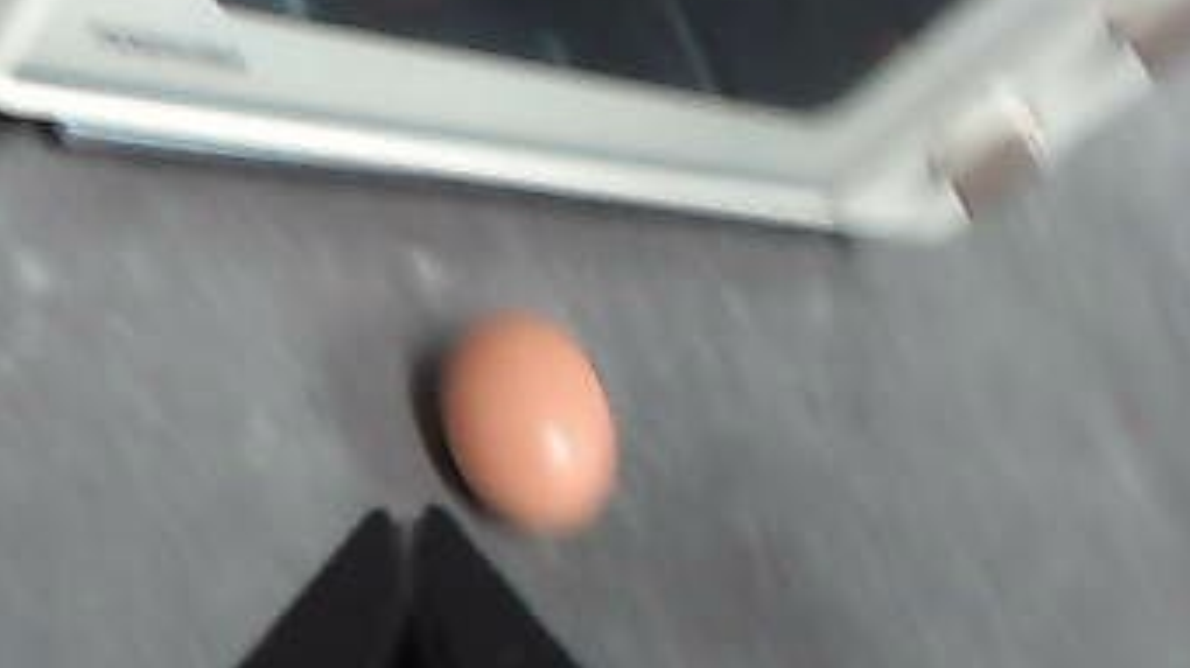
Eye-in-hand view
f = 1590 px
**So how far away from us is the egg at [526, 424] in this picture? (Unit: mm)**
approx. 411 millimeters

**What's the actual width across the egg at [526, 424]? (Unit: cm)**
approx. 4.5 centimeters

